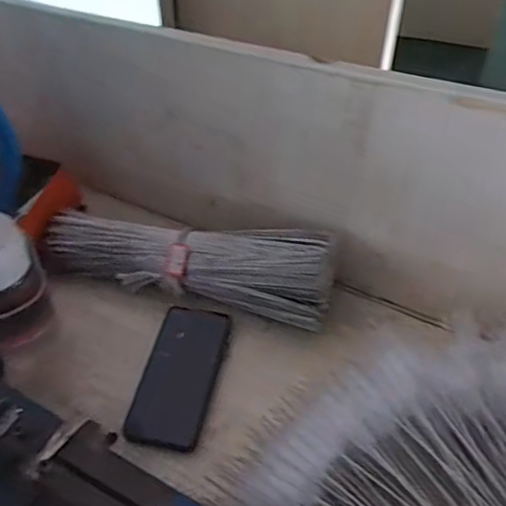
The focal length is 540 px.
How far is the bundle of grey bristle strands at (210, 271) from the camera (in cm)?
64.7
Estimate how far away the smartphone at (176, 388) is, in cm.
59.7
